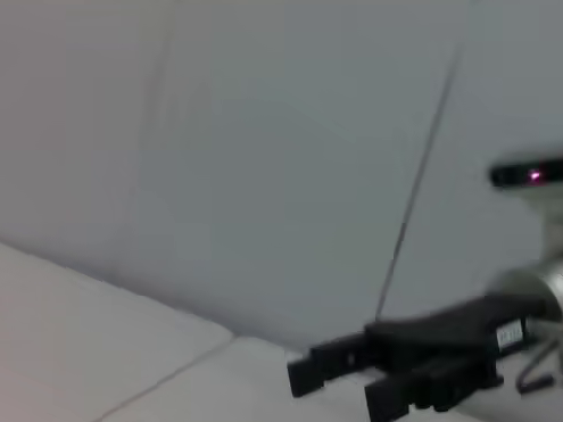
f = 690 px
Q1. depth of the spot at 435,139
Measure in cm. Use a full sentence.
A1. Looking through the camera, the spot at 435,139 is about 75.9 cm away.

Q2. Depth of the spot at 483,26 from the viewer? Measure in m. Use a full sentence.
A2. The spot at 483,26 has a depth from the camera of 0.738 m.

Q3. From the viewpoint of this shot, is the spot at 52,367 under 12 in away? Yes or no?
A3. No

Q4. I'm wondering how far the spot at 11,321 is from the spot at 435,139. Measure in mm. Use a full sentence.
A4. The segment joining the spot at 435,139 and the spot at 11,321 has a length of 494 mm.

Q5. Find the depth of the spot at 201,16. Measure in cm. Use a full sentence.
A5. Along the camera's viewing axis, the spot at 201,16 is 84.5 cm out.

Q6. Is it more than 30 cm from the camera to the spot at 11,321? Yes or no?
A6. Yes

